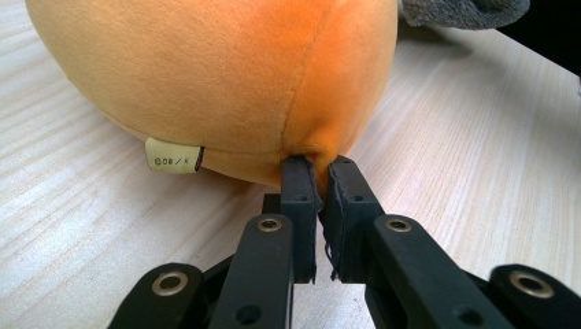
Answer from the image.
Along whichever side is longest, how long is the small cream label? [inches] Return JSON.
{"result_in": 0.6}
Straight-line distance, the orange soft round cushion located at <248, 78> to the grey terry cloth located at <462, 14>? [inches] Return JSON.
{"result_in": 8.5}
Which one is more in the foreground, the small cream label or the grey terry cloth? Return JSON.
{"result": "small cream label"}
